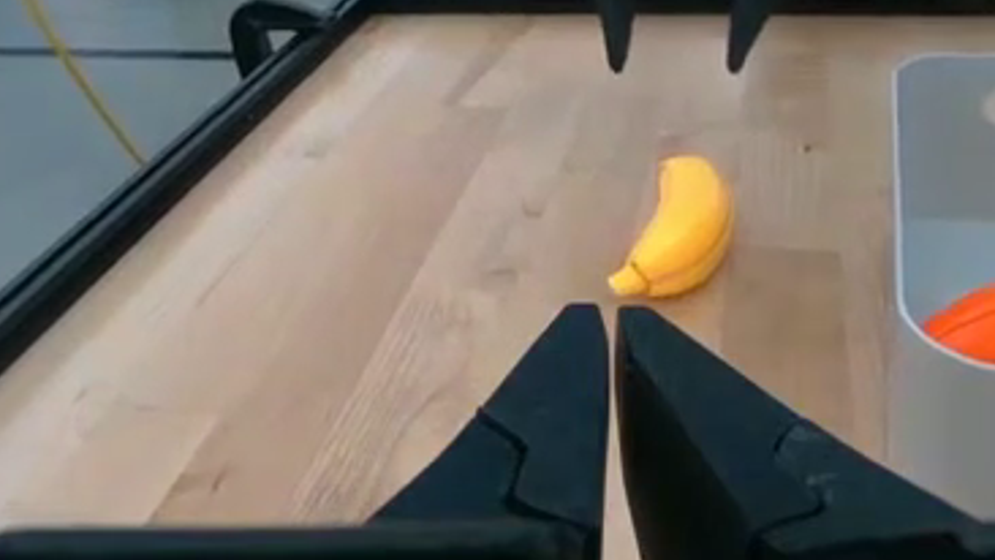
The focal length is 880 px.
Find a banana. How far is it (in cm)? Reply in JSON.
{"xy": [681, 246], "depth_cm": 36.8}
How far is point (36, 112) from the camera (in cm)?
250.6
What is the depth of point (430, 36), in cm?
64.8
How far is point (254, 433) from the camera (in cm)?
33.3
